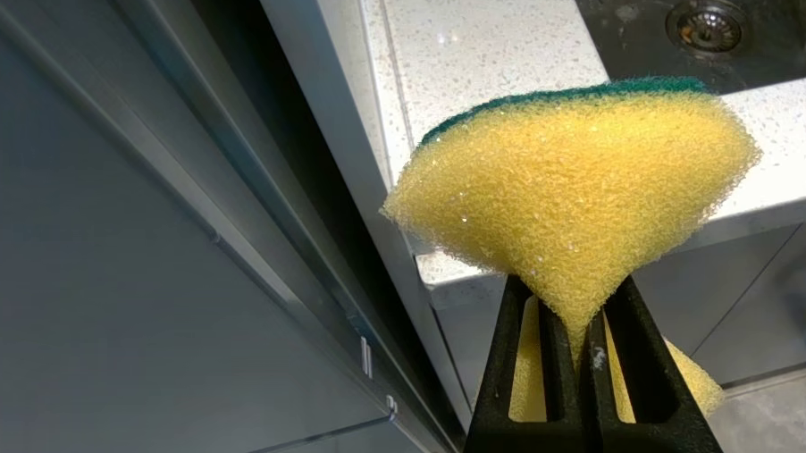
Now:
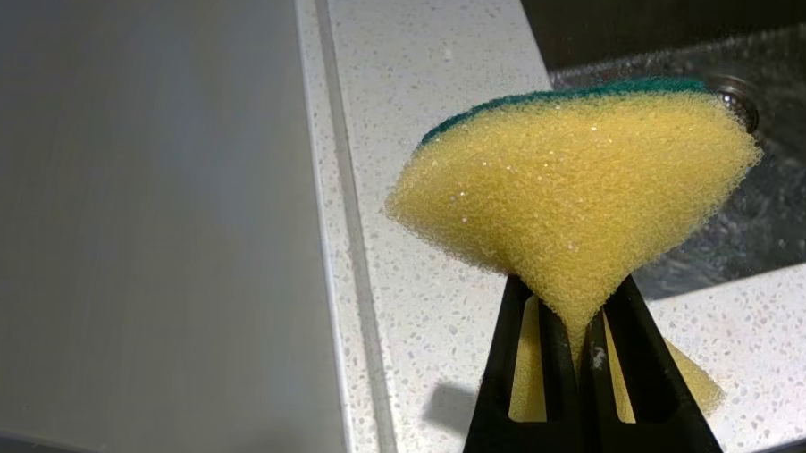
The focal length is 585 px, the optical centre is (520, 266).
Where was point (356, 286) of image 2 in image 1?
[396, 84]
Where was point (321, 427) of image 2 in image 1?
[378, 144]
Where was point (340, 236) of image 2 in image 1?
[382, 46]
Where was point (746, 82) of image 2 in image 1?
[730, 3]
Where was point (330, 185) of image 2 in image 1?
[372, 11]
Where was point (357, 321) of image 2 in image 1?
[399, 103]
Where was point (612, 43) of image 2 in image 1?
out of view
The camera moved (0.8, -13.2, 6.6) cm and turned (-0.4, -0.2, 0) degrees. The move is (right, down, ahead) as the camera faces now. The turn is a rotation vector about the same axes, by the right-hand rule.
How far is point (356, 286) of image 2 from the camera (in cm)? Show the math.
Match in image 1: (396, 84)
Lens distortion: small
Corrected for the turn = (396, 84) rotated by (0.4, 0.2, 0) degrees = (398, 80)
Disparity in y = 80 - 286 = -206 px
Pixels from centre = 80 - 266 = -186 px
Depth = (focal length · move down - pixels from centre · move ahead) / disparity = (585 · (-13.2) - (-186) · 6.6) / (-206) = (-7722 - (-1227.6)) / (-206) = -6494.4 / (-206) = 31.5 cm
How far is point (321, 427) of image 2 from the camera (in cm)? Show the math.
Match in image 1: (378, 144)
Lens distortion: small
Corrected for the turn = (378, 144) rotated by (0.4, 0.2, 0) degrees = (380, 140)
Disparity in y = 140 - 427 = -287 px
Pixels from centre = 140 - 266 = -126 px
Depth = (focal length · move down - pixels from centre · move ahead) / disparity = (585 · (-13.2) - (-126) · 6.6) / (-287) = (-7722 - (-831.6)) / (-287) = -6890.4 / (-287) = 24.0 cm
